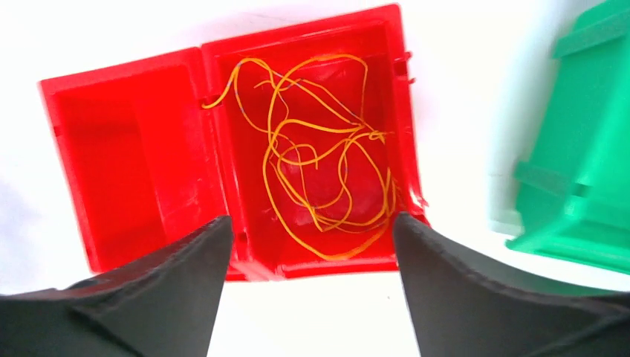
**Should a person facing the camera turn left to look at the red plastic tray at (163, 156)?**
no

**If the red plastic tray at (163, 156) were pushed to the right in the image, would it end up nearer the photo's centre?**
yes

